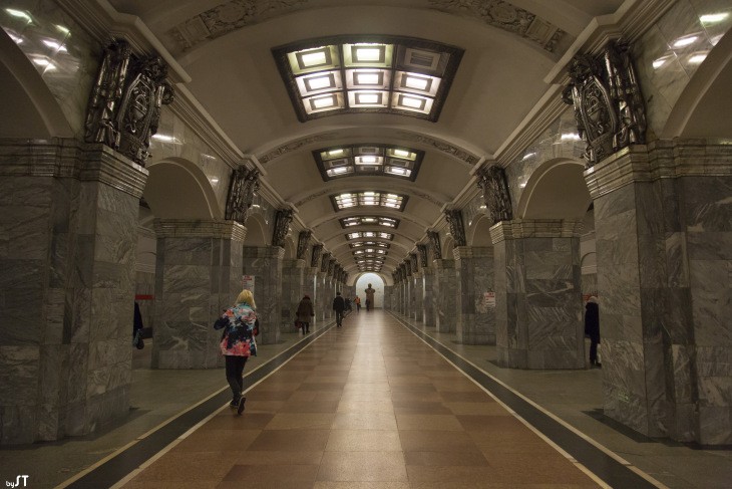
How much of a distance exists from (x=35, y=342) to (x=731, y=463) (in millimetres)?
6411

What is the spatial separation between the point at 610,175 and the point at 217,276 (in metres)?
7.03

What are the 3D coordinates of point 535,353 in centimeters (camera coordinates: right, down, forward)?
(328, 211, 848)

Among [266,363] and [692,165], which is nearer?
[692,165]

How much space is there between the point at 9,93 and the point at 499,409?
621 cm

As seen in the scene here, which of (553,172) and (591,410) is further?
(553,172)

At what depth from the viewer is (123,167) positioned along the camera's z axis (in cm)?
497

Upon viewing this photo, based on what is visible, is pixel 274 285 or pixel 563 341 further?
pixel 274 285

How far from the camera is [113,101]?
15.7 ft

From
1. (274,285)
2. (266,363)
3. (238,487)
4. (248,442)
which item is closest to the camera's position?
(238,487)

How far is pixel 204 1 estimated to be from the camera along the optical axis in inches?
209

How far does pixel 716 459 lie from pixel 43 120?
7.00 meters

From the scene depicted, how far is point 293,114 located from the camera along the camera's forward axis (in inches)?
360

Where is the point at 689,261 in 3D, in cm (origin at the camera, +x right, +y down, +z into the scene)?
(324, 17, 440)

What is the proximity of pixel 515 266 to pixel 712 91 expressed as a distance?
16.4 ft

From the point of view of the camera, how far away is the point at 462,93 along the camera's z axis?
8164mm

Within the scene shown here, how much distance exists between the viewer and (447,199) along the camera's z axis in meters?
14.2

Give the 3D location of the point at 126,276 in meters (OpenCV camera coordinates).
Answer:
(-2.85, 0.38, 5.24)

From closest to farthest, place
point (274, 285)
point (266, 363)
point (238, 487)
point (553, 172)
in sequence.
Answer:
point (238, 487) < point (553, 172) < point (266, 363) < point (274, 285)

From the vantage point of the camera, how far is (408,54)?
741cm

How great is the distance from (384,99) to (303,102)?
1.69m

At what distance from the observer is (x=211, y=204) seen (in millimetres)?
8570

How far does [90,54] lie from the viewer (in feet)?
15.5
